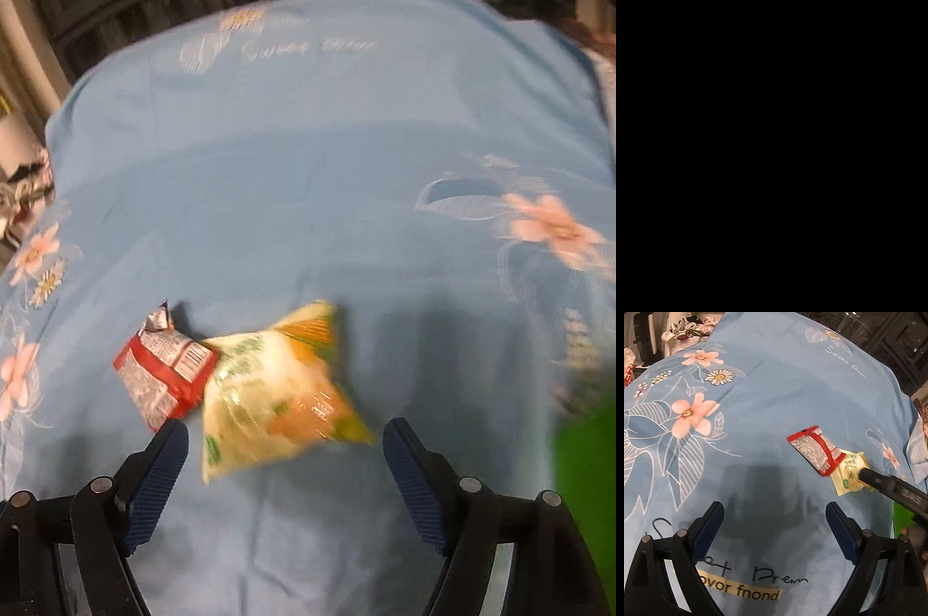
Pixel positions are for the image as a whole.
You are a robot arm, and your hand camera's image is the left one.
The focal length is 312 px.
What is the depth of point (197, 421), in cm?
16.7
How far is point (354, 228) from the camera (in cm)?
21.9
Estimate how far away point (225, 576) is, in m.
0.122
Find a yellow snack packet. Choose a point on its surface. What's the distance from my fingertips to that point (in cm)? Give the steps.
Where the fingertips would meet: pixel (290, 425), depth ≈ 12.9 cm
Yellow snack packet: pixel (279, 391), depth ≈ 14.1 cm
Ahead = object depth - fingertip depth = 14.1 - 12.9 = 1.2 cm
Right of the fingertips ≈ -0.5 cm
Down from the fingertips ≈ -1.3 cm
Straight-line distance = √(ahead² + right² + down²) = √(1.2² + (-0.5)² + (-1.3)²) = 1.8 cm
